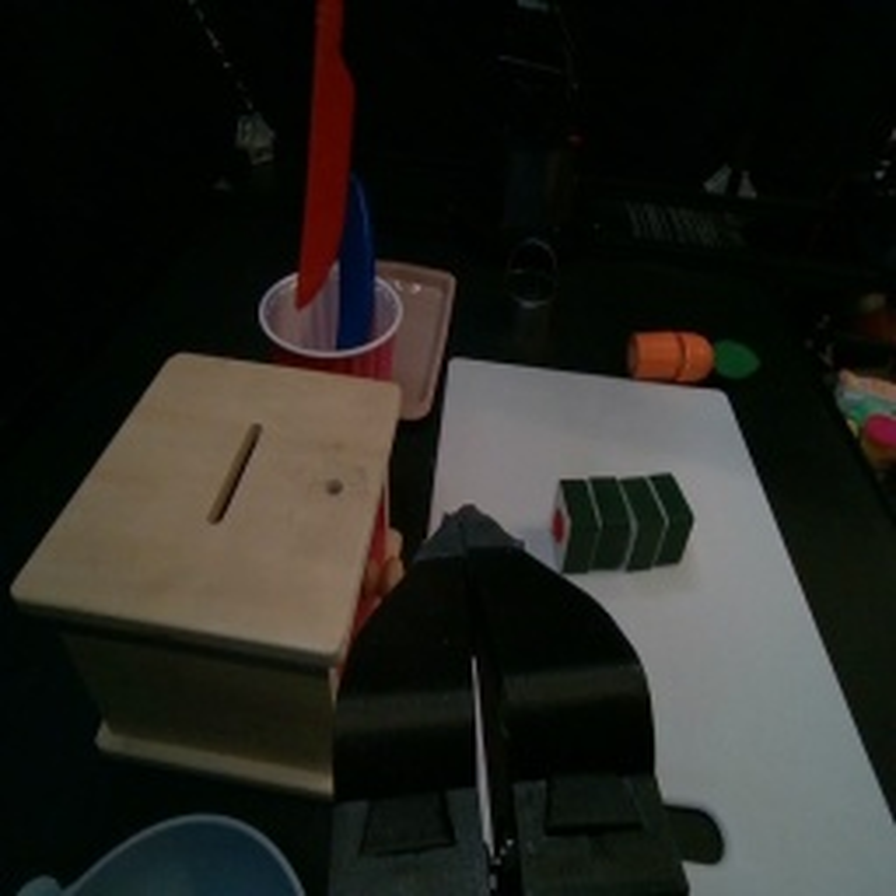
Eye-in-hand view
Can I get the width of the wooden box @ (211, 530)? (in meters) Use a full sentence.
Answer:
The wooden box @ (211, 530) is roughly 0.155 m across.
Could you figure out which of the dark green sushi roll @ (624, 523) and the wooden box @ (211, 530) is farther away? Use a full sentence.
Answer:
From the camera's viewpoint, the farther of the dark green sushi roll @ (624, 523) and the wooden box @ (211, 530) is the dark green sushi roll.
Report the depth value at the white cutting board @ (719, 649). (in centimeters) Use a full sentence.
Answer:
The range from the camera to the white cutting board @ (719, 649) is 36.7 cm.
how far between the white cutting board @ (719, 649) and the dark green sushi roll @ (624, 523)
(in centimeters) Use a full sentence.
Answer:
The straight-line distance between the white cutting board @ (719, 649) and the dark green sushi roll @ (624, 523) is 9.2 cm.
